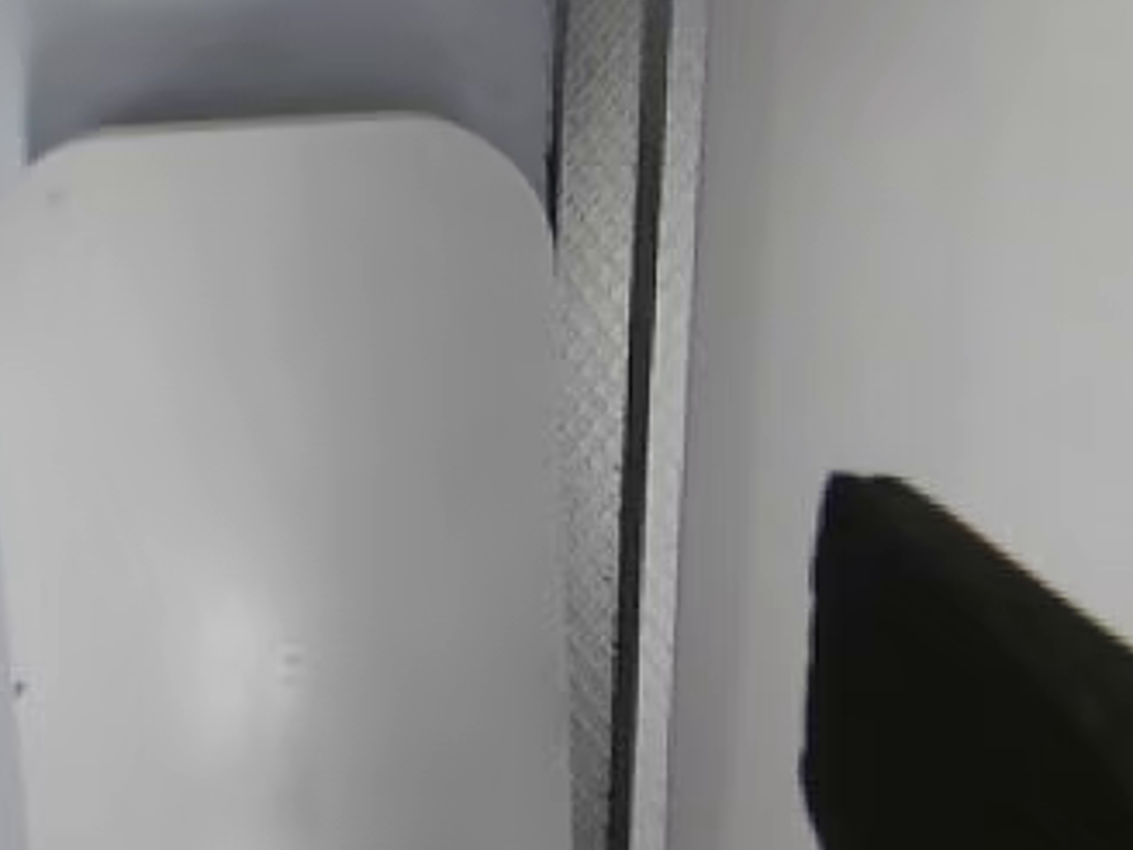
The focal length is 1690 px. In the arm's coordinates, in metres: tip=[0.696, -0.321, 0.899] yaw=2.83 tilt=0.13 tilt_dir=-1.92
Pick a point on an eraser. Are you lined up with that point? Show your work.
Eraser: pixel (271, 654)
Where the gripper would land: (295, 245)
Gap right in the image ≈ -0.003 m
Gap up in the image ≈ -0.049 m
Image right, in the arm's axes = (cos(yaw), sin(yaw)) = (cos(2.83), sin(2.83)) = (-0.952, 0.307)
Image up, in the arm's axes = (-sin(yaw), cos(yaw)) = (-0.307, -0.952)
Move = gap right × image right + gap up × image up = -0.003 × (-0.952, 0.307) + (-0.049) × (-0.307, -0.952) = (0.018, 0.046) m
Goal = tip + move = (0.696, -0.321) + (0.018, 0.046) = (0.714, -0.275) m
Distance to move = √(0.018² + 0.046²) = 0.049 m
Lined up (within 0.02 m)? 0.049 ≥ 0.02, so no
